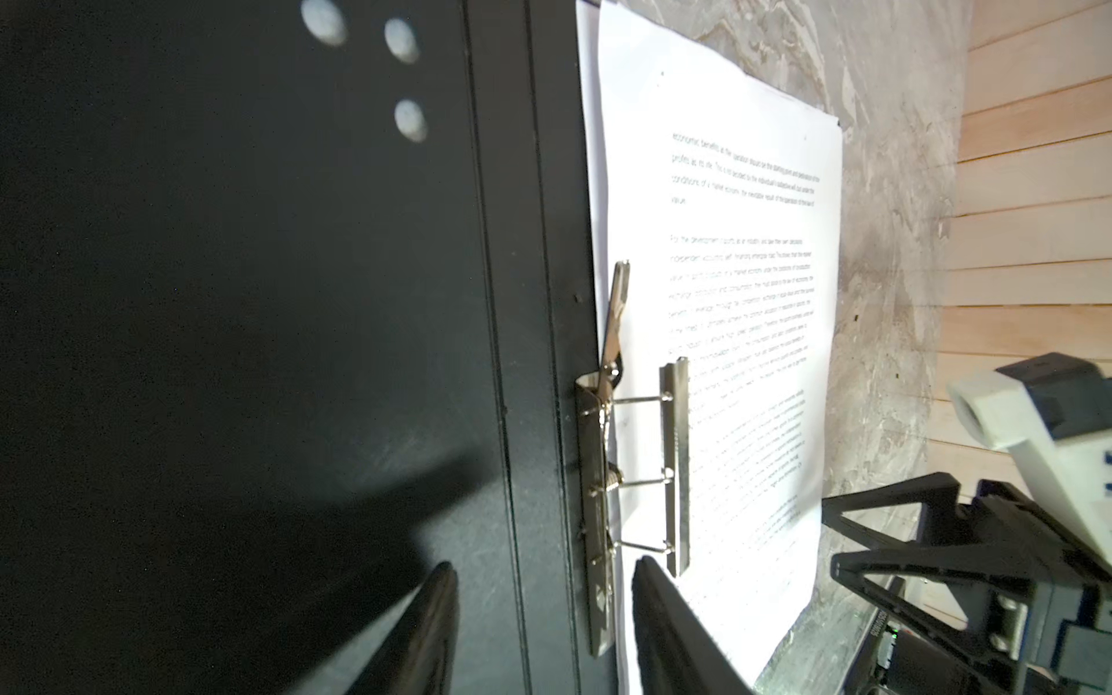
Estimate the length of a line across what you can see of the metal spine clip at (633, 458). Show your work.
True size: about 3.4 cm
Opposite edges: (580, 459), (688, 458)
Size in pixels = sqrt((688 - 580)^2 + (459 - 458)^2) = 108 px
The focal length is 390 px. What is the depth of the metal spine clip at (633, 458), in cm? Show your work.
Depth = focal length * true size / size in pixels = 390 * 3.4 / 108 = 12.3 cm
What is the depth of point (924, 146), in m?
0.384
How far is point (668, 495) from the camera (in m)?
0.127
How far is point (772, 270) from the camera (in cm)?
19.9
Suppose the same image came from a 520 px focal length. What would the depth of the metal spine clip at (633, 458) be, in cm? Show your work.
Depth = focal length * true size / size in pixels = 520 * 3.4 / 108 = 16.4 cm
